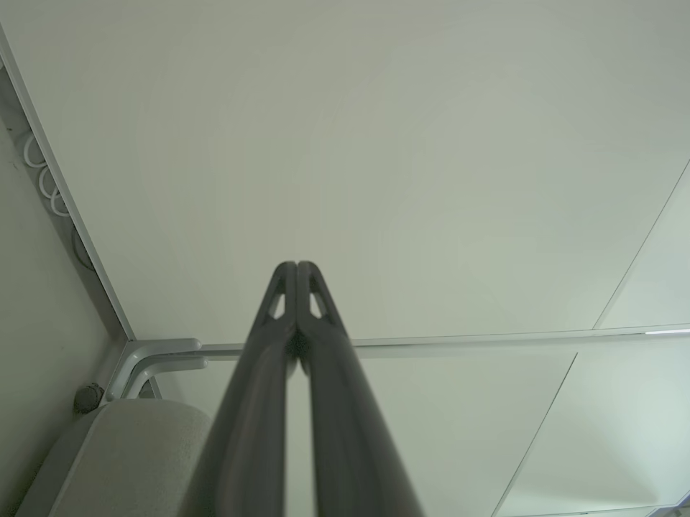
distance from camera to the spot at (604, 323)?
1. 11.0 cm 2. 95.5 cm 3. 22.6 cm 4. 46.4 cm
2.

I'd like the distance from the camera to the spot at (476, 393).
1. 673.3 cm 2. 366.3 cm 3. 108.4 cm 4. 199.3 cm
3.

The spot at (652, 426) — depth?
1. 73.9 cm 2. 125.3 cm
2.

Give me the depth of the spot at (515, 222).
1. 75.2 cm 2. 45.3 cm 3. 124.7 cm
1.

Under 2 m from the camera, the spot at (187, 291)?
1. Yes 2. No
1.

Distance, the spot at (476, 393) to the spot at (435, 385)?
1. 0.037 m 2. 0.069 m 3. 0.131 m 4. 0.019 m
3.

